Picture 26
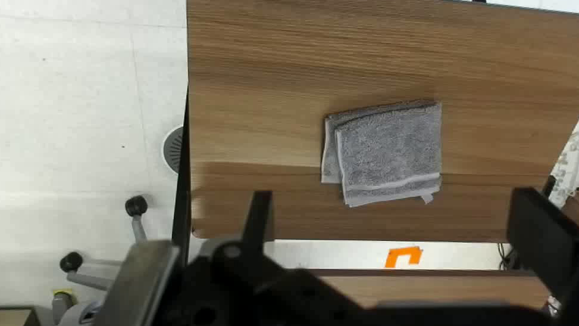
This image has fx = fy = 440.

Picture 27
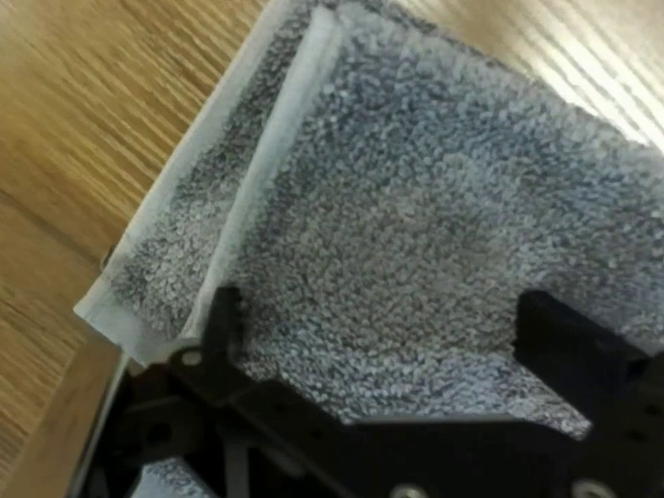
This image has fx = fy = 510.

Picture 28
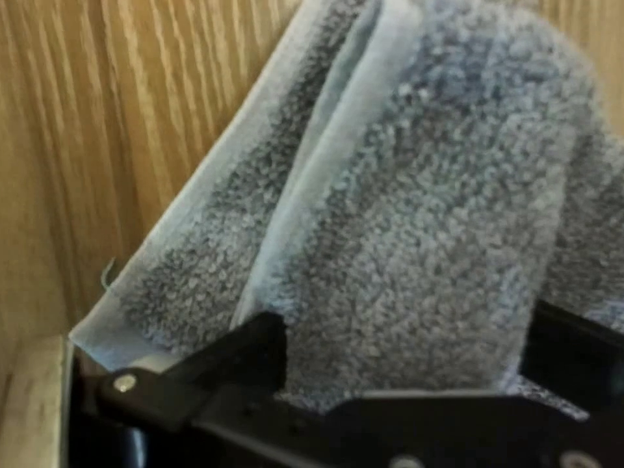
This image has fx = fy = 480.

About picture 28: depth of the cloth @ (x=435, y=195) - 128 millimetres
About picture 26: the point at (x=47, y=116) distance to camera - 1551 millimetres
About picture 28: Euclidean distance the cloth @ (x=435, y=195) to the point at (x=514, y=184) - 20 millimetres
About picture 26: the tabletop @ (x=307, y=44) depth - 607 millimetres
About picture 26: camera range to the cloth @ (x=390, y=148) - 702 millimetres
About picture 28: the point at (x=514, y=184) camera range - 125 millimetres
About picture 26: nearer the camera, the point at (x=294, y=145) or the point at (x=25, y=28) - the point at (x=294, y=145)
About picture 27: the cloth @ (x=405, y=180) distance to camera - 156 millimetres
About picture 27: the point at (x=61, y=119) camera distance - 161 millimetres
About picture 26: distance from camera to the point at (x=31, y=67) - 1449 millimetres
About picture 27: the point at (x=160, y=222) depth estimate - 159 millimetres
